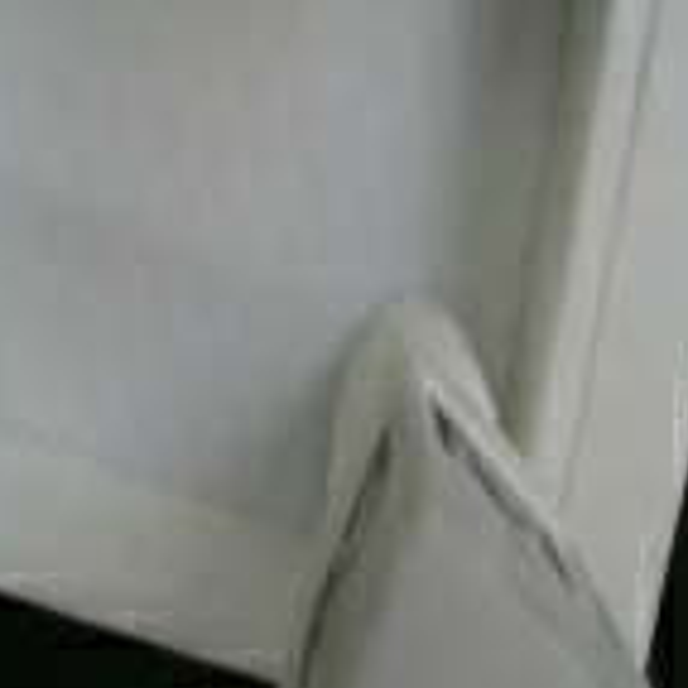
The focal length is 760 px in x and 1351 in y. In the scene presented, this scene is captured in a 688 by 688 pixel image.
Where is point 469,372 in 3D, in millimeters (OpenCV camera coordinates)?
(23, 3, 138)

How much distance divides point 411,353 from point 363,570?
5.4cm

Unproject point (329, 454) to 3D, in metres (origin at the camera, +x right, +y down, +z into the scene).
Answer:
(-0.003, 0.013, 0.160)

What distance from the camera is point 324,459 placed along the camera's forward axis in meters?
0.161

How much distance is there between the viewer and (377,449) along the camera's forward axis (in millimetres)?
100

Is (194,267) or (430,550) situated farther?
(194,267)

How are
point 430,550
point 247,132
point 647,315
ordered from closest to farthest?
point 430,550 → point 647,315 → point 247,132

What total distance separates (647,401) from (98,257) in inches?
4.17

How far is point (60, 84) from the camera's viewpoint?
0.151 metres

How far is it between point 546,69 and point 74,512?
0.102 m

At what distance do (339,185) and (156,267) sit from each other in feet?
0.123

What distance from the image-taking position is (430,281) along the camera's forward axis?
0.504ft

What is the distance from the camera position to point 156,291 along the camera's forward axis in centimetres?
15.7

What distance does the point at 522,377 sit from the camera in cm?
14.6

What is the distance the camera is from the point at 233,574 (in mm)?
149

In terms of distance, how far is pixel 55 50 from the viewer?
15.0 centimetres

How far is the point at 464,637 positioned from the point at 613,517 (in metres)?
0.082

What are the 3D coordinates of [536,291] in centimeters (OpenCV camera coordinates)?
(3.7, -0.6, 14.4)

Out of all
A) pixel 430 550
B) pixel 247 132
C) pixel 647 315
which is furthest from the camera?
pixel 247 132

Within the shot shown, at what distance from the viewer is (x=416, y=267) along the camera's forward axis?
153 millimetres

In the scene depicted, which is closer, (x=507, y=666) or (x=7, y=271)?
(x=507, y=666)

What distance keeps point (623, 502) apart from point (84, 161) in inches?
4.27

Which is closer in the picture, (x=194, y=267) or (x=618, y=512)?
(x=618, y=512)
